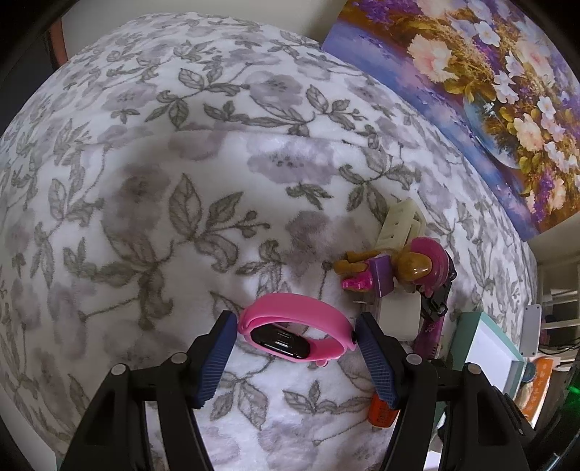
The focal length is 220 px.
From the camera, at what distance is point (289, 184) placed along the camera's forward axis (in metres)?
0.171

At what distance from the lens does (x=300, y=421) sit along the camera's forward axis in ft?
0.445

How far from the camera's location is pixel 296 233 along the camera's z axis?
0.164 meters

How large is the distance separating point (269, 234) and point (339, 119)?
15.2 cm

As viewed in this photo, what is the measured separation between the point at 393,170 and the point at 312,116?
3.88 inches

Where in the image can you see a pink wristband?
(293,333)

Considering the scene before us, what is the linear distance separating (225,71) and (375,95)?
0.651ft

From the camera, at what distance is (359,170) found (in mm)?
192

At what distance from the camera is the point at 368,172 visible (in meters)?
0.194

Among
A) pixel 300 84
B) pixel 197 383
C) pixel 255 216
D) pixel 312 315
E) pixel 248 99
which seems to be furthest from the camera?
pixel 300 84

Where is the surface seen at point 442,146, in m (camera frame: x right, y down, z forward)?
(0.227, -0.165, 0.254)

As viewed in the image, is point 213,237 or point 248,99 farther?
point 248,99

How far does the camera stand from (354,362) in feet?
0.514

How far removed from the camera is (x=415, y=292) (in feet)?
0.502

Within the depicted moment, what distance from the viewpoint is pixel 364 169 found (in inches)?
7.57

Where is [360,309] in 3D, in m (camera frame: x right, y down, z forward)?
(0.052, 0.043, 0.166)

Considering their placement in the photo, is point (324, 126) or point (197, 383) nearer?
point (197, 383)

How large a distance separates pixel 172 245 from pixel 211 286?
0.130 ft
